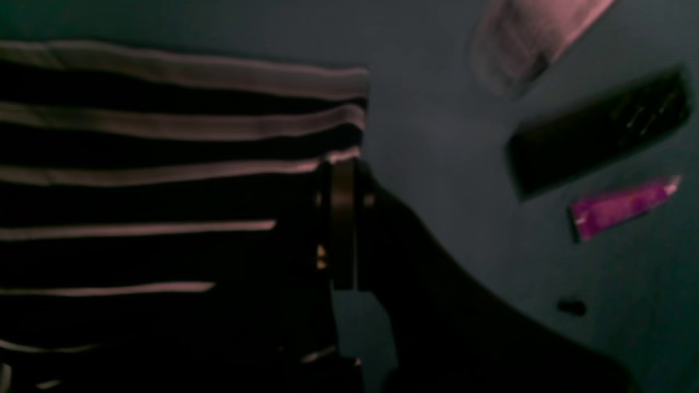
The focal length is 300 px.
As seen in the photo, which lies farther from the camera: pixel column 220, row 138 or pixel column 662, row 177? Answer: Pixel column 662, row 177 is the more distant one.
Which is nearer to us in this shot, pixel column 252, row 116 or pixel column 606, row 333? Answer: It's pixel column 252, row 116.
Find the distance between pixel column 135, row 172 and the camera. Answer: Depth: 14.0cm.
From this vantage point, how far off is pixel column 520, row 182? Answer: 18.9cm.
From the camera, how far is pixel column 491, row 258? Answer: It's about 18.7cm away.
